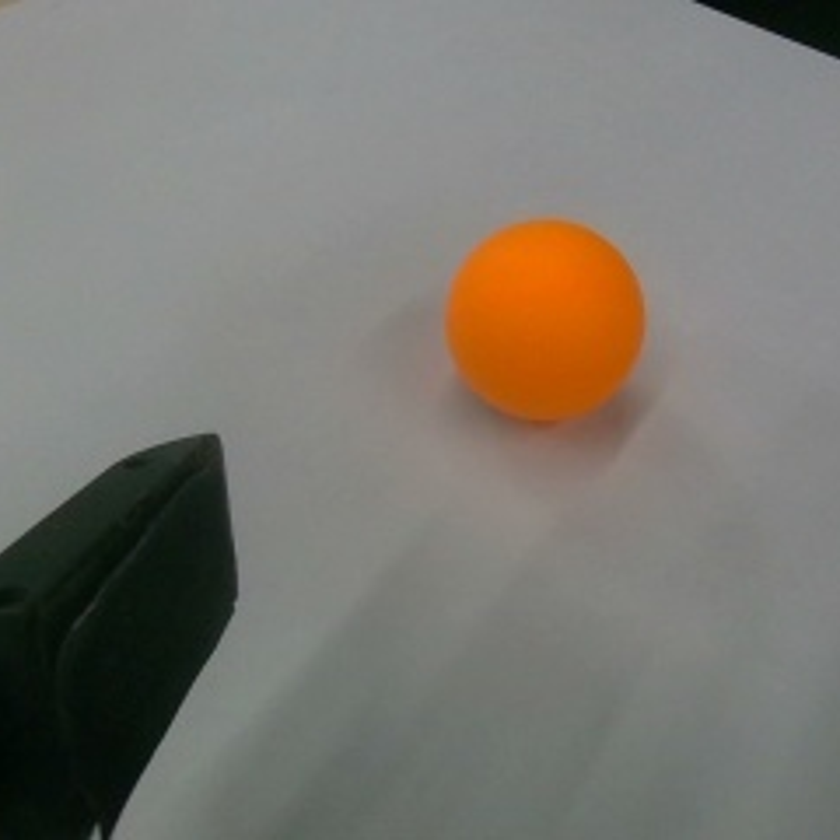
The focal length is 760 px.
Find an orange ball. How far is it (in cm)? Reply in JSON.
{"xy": [544, 309], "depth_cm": 13.6}
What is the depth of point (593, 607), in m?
0.139
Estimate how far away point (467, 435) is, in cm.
16.0
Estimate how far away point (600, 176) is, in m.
0.223
